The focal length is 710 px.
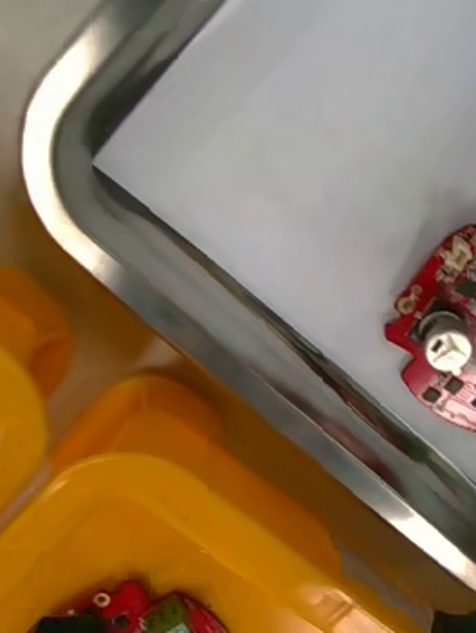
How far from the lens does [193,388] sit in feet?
0.856

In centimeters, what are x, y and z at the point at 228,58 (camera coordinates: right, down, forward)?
(-0.3, -8.1, 22.1)

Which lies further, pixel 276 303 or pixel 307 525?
pixel 276 303

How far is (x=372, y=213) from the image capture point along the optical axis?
0.783ft

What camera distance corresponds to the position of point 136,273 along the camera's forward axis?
220 millimetres

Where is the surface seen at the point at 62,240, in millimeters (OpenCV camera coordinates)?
(-52, -23, 214)

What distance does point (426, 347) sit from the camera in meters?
0.233

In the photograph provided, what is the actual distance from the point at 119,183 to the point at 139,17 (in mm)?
55

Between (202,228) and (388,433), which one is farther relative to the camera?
(388,433)

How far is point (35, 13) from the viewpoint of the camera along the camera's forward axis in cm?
21.9

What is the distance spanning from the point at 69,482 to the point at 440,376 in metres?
0.136

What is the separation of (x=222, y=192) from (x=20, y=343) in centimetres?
8.2

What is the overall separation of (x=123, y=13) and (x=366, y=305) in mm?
124

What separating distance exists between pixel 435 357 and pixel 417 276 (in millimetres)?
28

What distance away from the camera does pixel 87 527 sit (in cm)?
27.8

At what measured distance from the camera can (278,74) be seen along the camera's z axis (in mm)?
223

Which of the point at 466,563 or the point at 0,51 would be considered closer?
the point at 0,51

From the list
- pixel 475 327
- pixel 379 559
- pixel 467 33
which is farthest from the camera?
pixel 379 559

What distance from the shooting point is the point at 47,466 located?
0.199 metres

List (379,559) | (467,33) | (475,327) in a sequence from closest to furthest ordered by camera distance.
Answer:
(467,33), (475,327), (379,559)

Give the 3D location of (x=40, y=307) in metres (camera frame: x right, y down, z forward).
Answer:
(-0.066, -0.003, 0.241)

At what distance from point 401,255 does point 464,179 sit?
0.109ft

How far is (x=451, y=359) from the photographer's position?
23.4 centimetres
